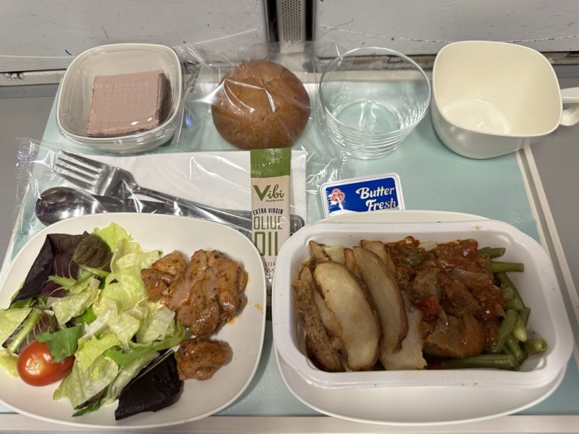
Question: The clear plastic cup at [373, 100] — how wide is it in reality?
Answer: 3 inches.

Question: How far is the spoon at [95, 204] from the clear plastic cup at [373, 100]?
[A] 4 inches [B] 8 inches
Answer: B

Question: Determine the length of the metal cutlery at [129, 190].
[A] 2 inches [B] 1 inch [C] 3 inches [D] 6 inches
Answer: D

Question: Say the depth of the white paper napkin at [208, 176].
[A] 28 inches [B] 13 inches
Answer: B

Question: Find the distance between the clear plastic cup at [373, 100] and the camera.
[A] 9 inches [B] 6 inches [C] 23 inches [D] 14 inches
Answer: D

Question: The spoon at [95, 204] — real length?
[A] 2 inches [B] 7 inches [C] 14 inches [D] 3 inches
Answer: B

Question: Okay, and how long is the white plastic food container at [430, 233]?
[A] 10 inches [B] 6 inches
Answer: B

